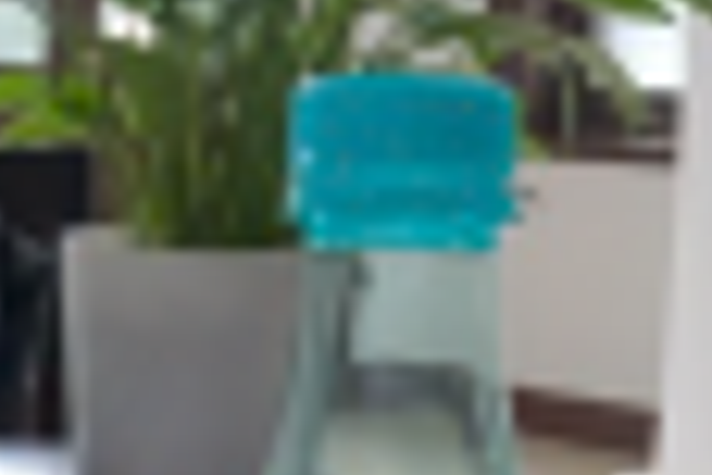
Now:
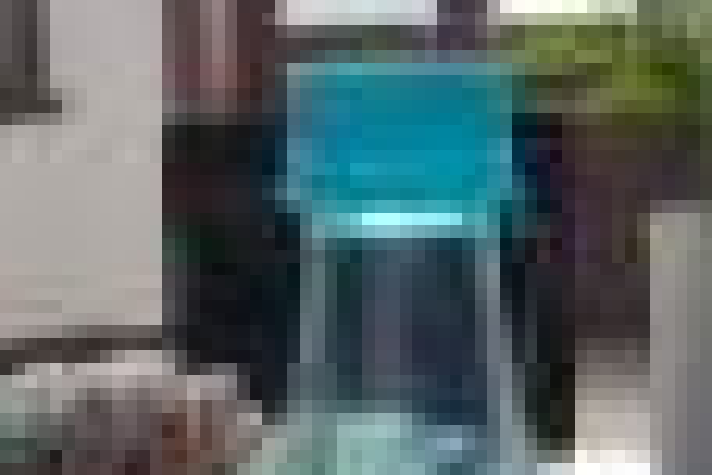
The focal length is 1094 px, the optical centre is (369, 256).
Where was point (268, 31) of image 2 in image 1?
out of view
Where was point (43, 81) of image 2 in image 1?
out of view
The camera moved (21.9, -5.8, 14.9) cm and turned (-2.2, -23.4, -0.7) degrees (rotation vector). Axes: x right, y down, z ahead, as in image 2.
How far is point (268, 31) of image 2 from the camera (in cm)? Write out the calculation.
In image 1: out of view, so can't triangulate
Depth by eye: about 376.8 cm
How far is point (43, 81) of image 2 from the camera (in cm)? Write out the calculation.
In image 1: out of view, so can't triangulate
Depth by eye: about 355.3 cm
